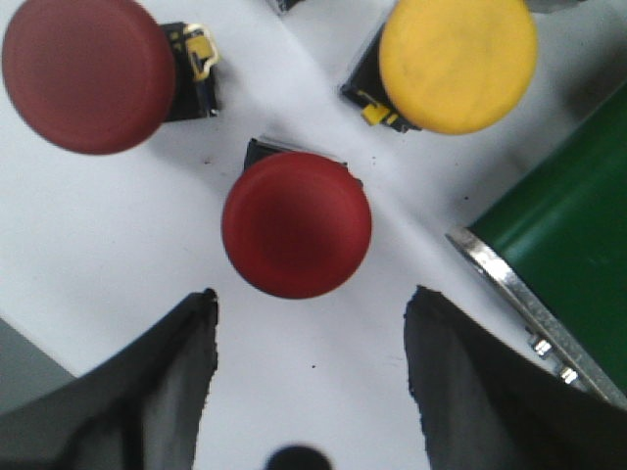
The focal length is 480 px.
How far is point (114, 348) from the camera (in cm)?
20.2
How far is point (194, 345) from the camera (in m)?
0.101
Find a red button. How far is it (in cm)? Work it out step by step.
Position in the image: (296, 223)
Edge pixels: (225, 202), (367, 248)
Size in the image = √((367 − 225)² + (248 − 202)²) = 149 px
Real size ≈ 3.8 cm
Depth = focal length × real size ÷ size in the image = 480 × 3.8 ÷ 149 = 12.2 cm
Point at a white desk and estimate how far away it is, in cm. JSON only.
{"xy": [119, 255], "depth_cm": 19.4}
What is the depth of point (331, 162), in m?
0.121
